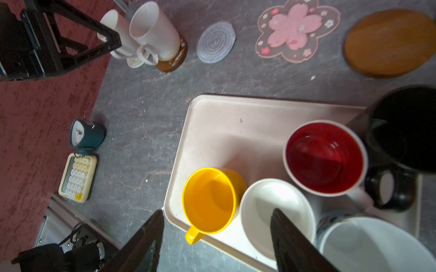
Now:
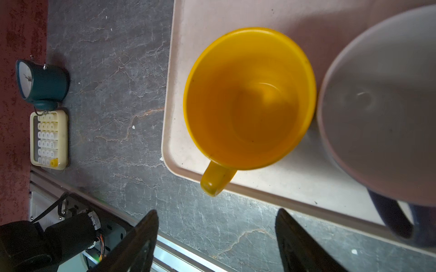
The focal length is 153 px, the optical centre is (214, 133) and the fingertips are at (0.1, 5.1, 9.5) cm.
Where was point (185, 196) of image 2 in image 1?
[175, 240]
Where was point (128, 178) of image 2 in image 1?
[134, 219]
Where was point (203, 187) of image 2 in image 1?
[186, 238]
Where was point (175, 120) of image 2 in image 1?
[177, 182]
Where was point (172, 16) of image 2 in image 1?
[184, 115]
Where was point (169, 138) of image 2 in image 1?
[171, 195]
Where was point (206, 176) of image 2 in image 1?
[189, 233]
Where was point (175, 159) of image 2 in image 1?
[172, 211]
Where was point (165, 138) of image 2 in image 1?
[168, 194]
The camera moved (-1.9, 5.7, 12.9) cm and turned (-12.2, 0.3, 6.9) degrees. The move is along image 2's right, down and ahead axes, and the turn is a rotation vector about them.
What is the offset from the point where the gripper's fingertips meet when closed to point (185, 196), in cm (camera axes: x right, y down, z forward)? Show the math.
In image 1: (175, 240)
Lens distortion: small
Corrected for the turn = (175, 240) rotated by (12.2, -0.3, -6.9) degrees = (188, 201)
Disparity in y = 201 - 196 = 5 px, too small to triangulate
Depth ≈ 23.1 cm
Right of the camera ≈ -4.5 cm
Down from the camera ≈ 8.9 cm
From the fingertips = (right, down, depth) - fingertips = (-4.5, 8.9, 23.1) - (0.1, 5.1, 9.5) = (-4.6, 3.8, 13.6) cm
Would the fingertips close on that exact spot? no
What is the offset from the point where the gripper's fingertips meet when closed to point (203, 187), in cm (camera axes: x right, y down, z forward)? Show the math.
In image 1: (186, 238)
Lens distortion: small, but non-square pixels can throw off triangulation
Depth ≈ 12.2 cm
Right of the camera ≈ -0.9 cm
Down from the camera ≈ 4.0 cm
From the fingertips = (right, down, depth) - fingertips = (-0.9, 4.0, 12.2) - (0.1, 5.1, 9.5) = (-1.0, -1.1, 2.7) cm
Would the fingertips close on that exact spot? no
